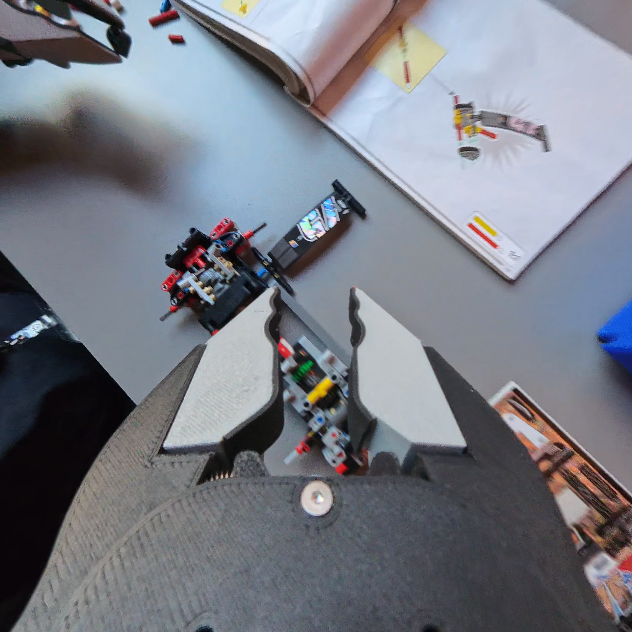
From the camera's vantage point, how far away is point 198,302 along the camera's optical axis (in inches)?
10.17

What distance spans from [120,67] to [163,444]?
40.1 centimetres

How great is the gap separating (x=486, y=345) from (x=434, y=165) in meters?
0.16

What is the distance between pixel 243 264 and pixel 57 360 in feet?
0.82

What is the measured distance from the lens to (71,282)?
278 mm

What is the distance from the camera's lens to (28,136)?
28.9 cm

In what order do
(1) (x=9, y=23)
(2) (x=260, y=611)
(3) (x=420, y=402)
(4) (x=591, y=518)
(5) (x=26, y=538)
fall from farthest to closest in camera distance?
(5) (x=26, y=538) → (4) (x=591, y=518) → (1) (x=9, y=23) → (3) (x=420, y=402) → (2) (x=260, y=611)

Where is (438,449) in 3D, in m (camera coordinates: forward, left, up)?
(0.062, -0.029, -0.031)

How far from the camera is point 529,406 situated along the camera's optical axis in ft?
0.72

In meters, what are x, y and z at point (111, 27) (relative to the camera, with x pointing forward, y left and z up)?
(0.203, 0.156, 0.220)

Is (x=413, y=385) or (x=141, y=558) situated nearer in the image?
(x=141, y=558)

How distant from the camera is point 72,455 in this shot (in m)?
0.30

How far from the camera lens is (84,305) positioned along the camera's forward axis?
27.5 cm

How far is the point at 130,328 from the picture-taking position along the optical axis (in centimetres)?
26.8

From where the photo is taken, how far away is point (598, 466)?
213 mm

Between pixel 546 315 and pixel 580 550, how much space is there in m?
0.19

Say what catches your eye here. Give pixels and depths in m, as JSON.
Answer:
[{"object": "chassis", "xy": [201, 273], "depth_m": 0.233}]

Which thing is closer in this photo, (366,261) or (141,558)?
(141,558)
